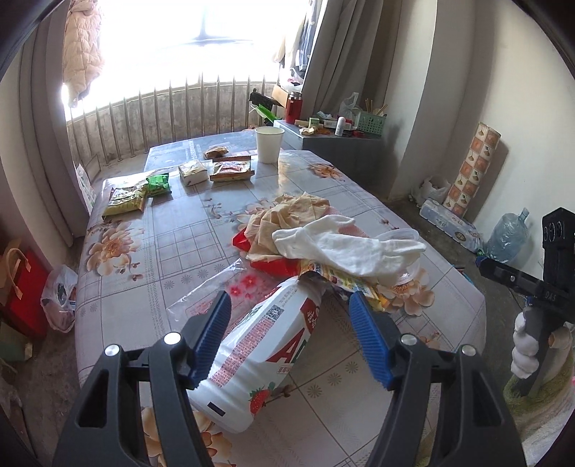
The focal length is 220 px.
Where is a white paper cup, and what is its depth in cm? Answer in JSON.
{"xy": [269, 144], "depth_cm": 49.5}
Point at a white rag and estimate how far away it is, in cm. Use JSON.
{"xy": [344, 251], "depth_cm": 25.0}
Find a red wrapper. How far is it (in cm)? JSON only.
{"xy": [244, 243], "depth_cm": 28.7}
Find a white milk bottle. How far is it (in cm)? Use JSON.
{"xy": [259, 355], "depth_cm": 15.7}
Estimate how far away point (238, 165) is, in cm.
47.4
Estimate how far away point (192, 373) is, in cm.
6.2
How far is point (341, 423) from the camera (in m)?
0.160
